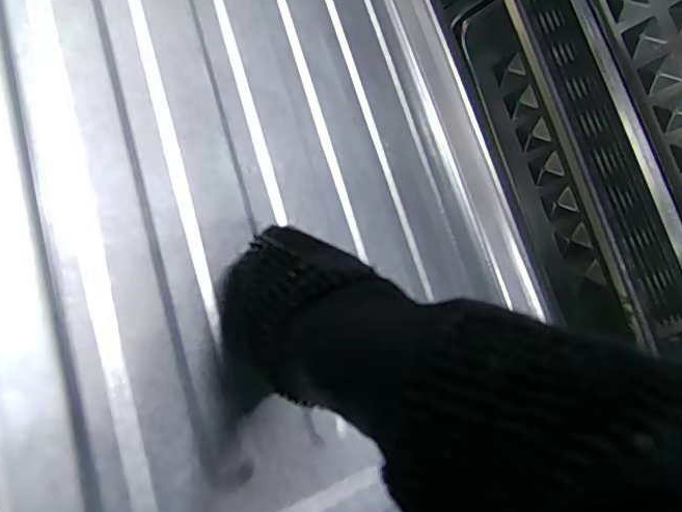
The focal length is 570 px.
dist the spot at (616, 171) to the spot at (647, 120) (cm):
2.8
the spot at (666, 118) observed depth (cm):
29.4
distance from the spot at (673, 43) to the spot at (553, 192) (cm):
8.6
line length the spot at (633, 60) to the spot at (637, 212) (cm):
7.7
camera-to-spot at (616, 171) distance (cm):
30.1
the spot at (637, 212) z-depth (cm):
29.5
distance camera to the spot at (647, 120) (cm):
29.9
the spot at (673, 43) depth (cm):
29.2
